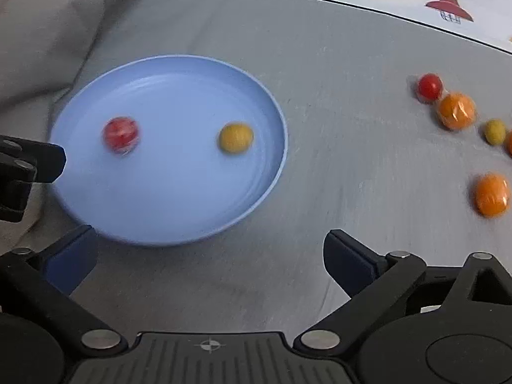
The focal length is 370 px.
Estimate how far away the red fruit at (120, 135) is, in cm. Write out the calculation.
Actual span: about 3.1 cm
Edges: (120, 116), (120, 153)
Apparent span = 153 - 116 = 37 px
Distance from the camera = focal length * actual span / apparent span = 370 * 3.1 / 37 = 31.0 cm
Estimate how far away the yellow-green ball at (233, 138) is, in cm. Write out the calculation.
Actual span: about 2.8 cm
Edges: (218, 138), (253, 138)
Apparent span = 253 - 218 = 35 px
Distance from the camera = focal length * actual span / apparent span = 370 * 2.8 / 35 = 29.6 cm
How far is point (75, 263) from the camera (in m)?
0.111
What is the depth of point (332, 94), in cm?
36.1
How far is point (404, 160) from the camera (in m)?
0.304
